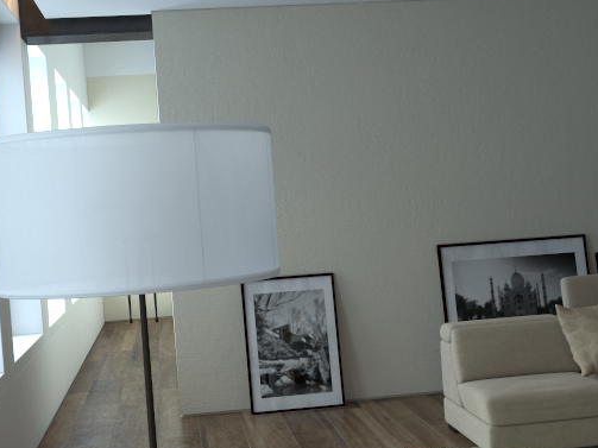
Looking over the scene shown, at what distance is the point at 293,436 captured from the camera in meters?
6.89

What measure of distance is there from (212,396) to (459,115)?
283 cm

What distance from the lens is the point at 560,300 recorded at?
806 centimetres

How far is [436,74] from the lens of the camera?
316 inches

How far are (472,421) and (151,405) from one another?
3.83 m

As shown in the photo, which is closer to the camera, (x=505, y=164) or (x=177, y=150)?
(x=177, y=150)

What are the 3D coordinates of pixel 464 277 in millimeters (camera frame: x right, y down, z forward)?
(1258, 408, 8000)

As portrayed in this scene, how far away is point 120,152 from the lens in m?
2.29

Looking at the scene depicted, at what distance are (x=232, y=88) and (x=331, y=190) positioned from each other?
3.46ft

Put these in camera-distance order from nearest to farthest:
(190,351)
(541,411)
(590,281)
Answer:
(541,411) < (590,281) < (190,351)

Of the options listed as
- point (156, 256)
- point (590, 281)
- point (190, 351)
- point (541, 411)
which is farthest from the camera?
point (190, 351)

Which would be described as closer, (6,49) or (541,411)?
(541,411)

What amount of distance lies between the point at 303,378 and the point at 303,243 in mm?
1009

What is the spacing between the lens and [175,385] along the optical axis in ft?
30.3

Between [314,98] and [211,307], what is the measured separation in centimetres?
174

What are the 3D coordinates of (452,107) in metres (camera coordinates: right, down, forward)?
(1.17, -0.89, 8.04)

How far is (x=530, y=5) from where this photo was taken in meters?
8.11

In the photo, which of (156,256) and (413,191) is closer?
(156,256)

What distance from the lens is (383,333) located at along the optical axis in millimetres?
7993

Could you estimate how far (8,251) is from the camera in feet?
7.90

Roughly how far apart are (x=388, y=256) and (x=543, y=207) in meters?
1.28

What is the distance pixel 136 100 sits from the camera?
15.1m

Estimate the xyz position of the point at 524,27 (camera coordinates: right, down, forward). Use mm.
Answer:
(1735, -1505, 8103)
